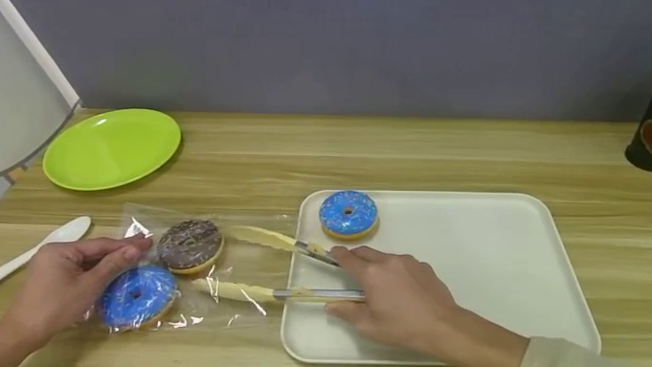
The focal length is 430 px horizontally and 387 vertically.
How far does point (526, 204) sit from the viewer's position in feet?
1.735

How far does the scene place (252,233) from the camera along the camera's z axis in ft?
1.619

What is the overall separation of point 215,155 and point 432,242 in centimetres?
32.5

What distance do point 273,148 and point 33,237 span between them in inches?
11.86

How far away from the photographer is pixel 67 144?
613 mm

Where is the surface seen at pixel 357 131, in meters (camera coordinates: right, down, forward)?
(0.047, -0.086, 0.634)

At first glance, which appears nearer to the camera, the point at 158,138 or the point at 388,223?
the point at 388,223

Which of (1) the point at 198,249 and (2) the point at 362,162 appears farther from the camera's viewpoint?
(2) the point at 362,162

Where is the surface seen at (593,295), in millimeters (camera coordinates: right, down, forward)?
(280, 129, 448)

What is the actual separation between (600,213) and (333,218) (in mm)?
331

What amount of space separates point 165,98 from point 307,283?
396mm

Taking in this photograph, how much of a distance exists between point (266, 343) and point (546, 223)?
34.6cm

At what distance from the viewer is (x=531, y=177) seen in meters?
0.568

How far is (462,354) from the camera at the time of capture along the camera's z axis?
35.5cm

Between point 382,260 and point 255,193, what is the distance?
234mm

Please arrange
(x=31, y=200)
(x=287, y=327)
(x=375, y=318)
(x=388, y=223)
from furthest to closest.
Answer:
(x=31, y=200) → (x=388, y=223) → (x=287, y=327) → (x=375, y=318)

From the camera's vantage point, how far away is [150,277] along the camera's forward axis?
1.540 ft

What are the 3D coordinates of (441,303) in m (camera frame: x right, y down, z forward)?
(0.099, 0.112, 0.377)

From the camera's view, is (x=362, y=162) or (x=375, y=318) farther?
(x=362, y=162)

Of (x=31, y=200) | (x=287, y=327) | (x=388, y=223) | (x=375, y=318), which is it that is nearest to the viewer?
(x=375, y=318)

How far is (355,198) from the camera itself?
519mm

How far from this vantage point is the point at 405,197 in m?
0.554

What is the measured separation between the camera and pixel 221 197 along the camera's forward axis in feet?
1.869
